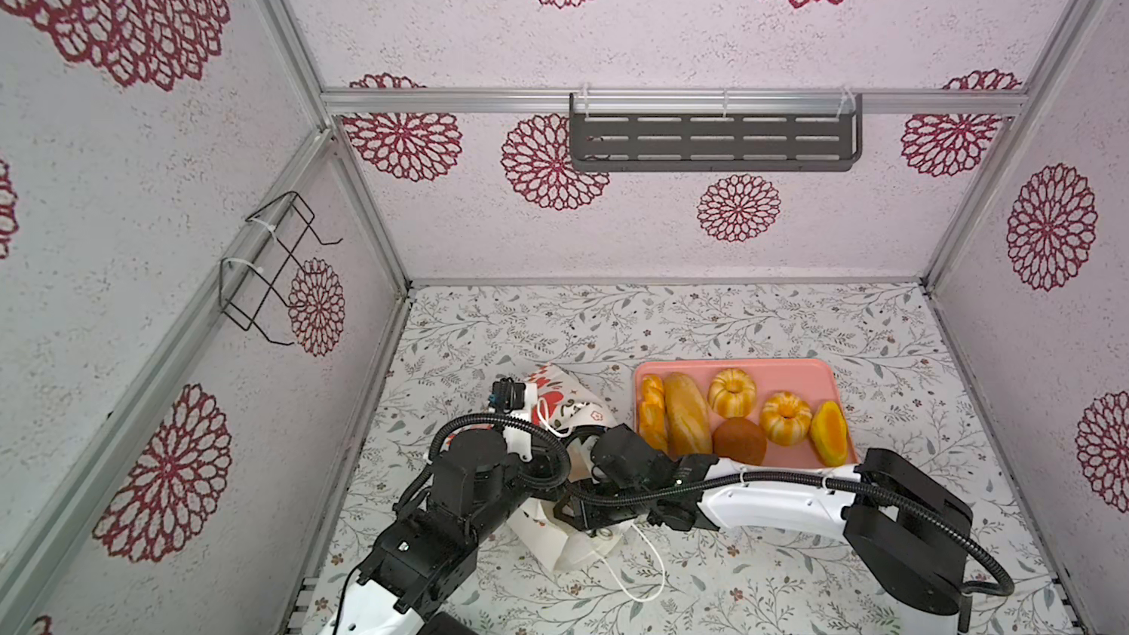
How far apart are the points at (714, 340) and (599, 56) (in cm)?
56.1
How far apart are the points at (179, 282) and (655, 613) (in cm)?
75.9
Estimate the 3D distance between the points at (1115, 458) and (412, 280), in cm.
132.9
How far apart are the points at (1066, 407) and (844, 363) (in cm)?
35.5
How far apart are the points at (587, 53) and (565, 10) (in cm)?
7.1
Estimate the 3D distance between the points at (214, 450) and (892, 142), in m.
1.181
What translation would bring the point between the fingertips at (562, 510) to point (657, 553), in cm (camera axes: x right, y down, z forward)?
14.2, 8.0, 4.1
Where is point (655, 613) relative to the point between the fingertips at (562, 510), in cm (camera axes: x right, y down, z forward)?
13.8, 14.5, -1.6
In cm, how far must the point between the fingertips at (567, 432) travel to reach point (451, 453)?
22.4
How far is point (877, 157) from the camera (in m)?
1.057
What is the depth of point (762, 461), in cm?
96.2
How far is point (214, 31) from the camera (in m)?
0.735
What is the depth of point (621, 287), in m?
1.242
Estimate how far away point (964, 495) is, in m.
0.932
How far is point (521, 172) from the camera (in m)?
1.075
